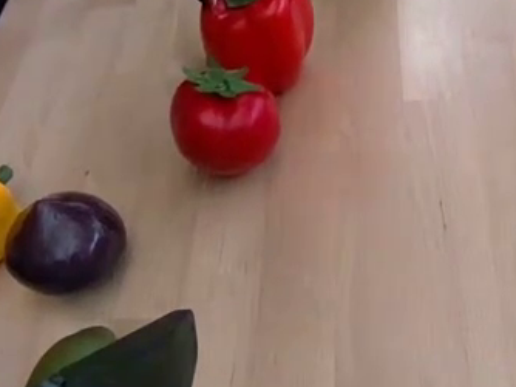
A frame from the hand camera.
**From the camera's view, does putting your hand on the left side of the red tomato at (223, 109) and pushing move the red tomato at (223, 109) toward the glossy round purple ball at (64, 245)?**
no

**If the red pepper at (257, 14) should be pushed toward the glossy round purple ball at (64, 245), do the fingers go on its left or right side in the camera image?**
right

